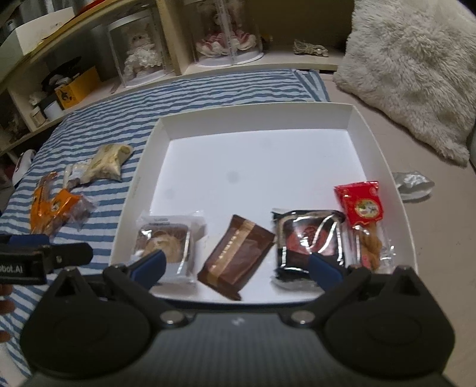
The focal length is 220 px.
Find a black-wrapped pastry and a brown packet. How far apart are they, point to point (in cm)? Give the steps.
Black-wrapped pastry: pixel (306, 235), depth ≈ 21.9 cm
Brown packet: pixel (238, 253), depth ≈ 23.4 cm
Offset across the image ≈ 7.4 cm
Depth offset = 23.4 - 21.9 = 1.5 cm
Total distance = √(offset across the image² + depth offset²) = √(7.4² + 1.5²) = 7.6 cm
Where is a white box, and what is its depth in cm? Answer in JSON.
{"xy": [353, 118], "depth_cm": 29.9}
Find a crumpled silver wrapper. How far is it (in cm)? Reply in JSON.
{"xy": [411, 183], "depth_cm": 26.1}
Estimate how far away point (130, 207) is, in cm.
25.6
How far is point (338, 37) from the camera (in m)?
0.57
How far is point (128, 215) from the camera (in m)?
0.25
